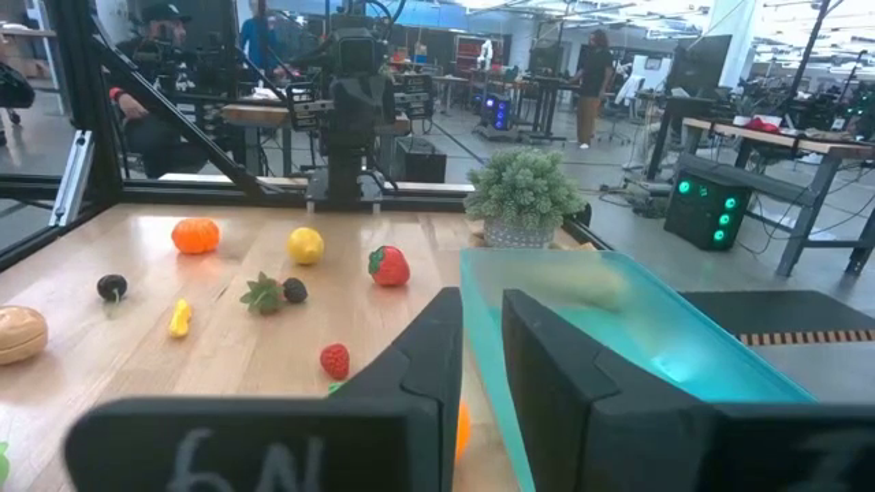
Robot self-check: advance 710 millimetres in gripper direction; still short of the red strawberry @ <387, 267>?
no
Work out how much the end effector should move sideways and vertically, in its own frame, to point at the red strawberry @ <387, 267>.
left by 66 millimetres / down by 142 millimetres
